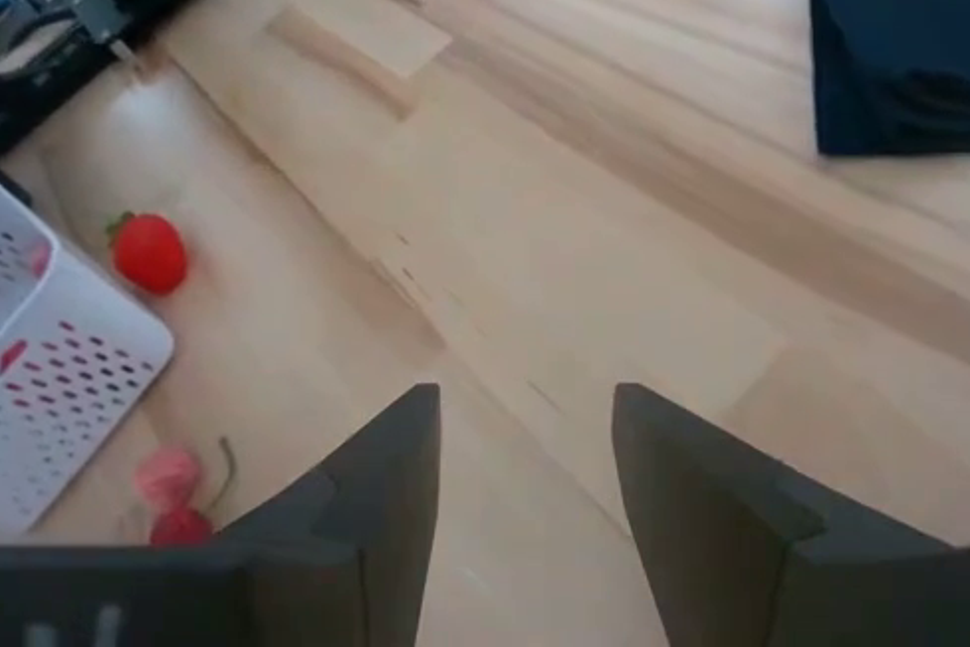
Q1. The red strawberry located at (x=147, y=249) — how far ahead of the fingertips along the approach axis, in inches? No need to be exact. Digits only.
A1. 10

Q2. State whether the red strawberry located at (x=147, y=249) appears left or right of the gripper.
A2. left

